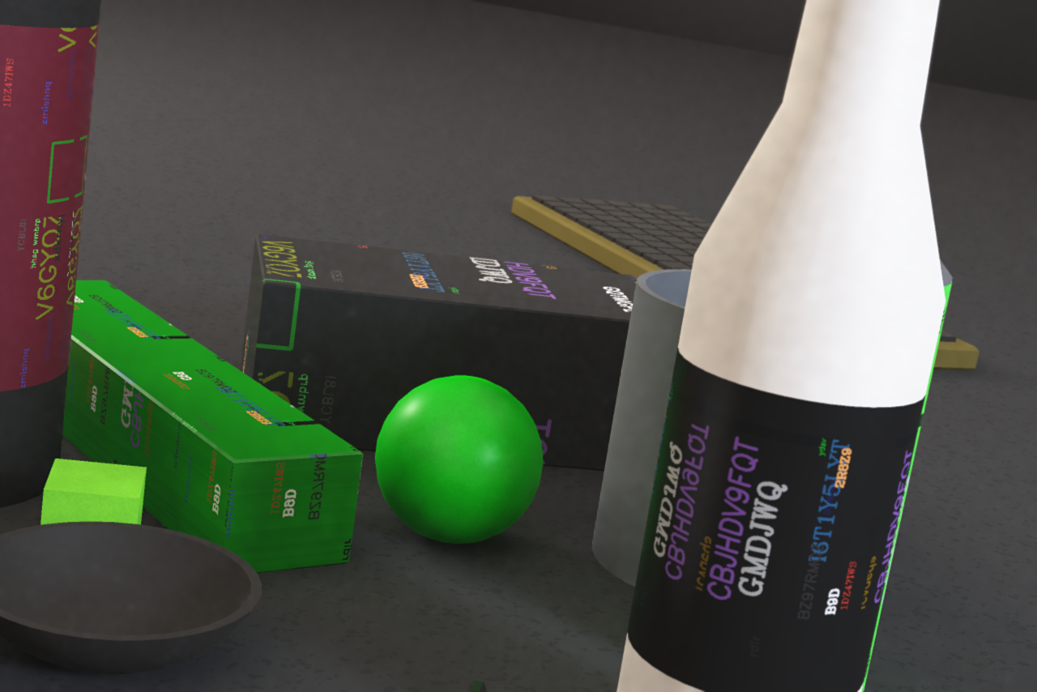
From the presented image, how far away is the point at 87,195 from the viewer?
1071 mm

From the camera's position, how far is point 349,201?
118.5 centimetres

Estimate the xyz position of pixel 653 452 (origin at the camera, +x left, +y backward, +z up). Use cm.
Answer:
(-4.4, -57.2, -3.5)

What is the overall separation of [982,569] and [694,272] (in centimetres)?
28.8

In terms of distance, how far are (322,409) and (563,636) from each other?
174 mm

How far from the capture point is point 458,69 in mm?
2159

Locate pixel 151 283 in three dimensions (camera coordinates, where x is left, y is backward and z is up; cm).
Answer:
(18.5, -88.4, 3.2)

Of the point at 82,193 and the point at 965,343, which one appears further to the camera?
the point at 965,343

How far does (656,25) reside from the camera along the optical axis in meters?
3.409

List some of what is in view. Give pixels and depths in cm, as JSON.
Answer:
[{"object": "ball", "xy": [458, 459], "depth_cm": 56.5}]

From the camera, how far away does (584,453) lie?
69.3 cm

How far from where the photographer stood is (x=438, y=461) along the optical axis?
565mm

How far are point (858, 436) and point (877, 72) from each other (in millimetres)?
82

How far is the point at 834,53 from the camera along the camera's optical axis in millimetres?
392

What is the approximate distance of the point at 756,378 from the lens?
397mm

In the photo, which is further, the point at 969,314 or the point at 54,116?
the point at 969,314

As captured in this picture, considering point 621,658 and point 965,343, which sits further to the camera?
point 965,343

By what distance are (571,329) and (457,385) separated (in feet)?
0.354
